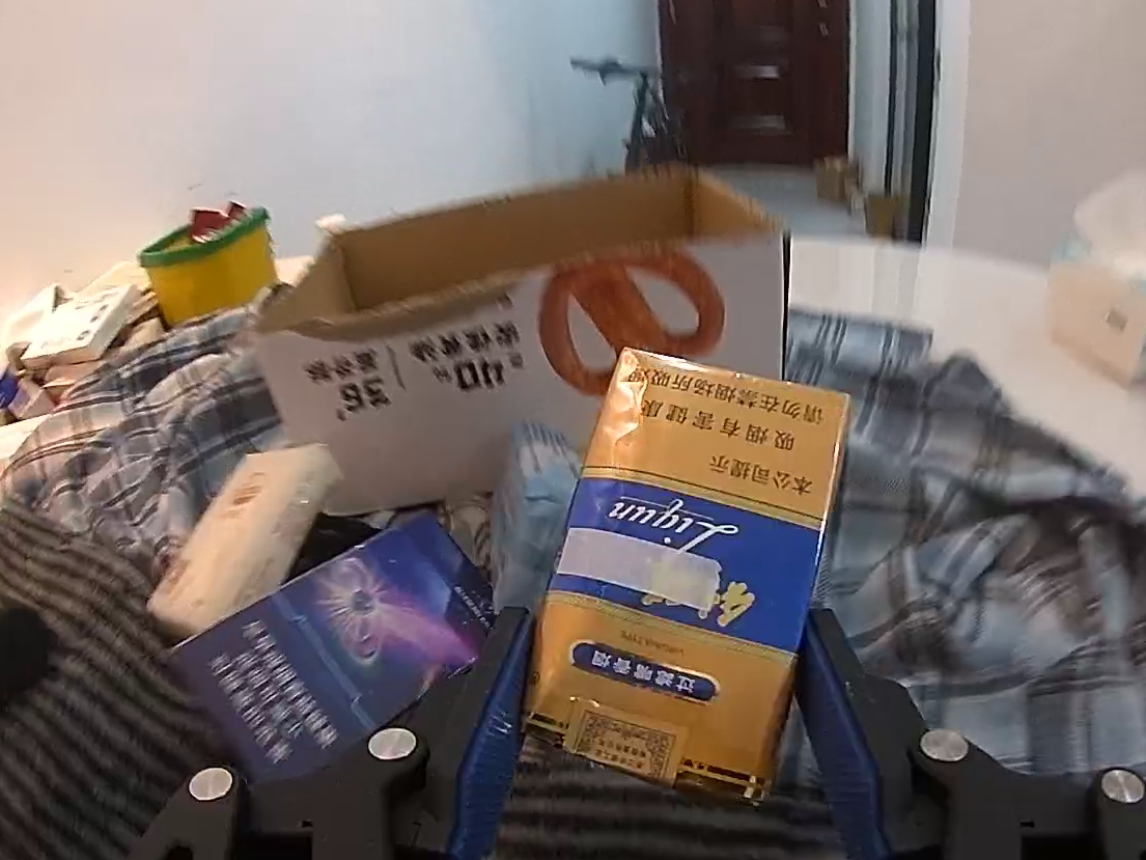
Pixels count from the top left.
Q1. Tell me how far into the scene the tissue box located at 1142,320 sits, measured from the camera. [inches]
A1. I'd say 12.0 inches.

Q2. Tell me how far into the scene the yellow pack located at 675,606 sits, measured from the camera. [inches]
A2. I'd say 4.3 inches.

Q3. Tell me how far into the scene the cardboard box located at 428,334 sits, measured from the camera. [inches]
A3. I'd say 8.7 inches.

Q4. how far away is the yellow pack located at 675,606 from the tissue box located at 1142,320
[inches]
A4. That's roughly 14.7 inches.

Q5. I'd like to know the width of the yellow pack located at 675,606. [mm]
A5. I'd estimate 45 millimeters.

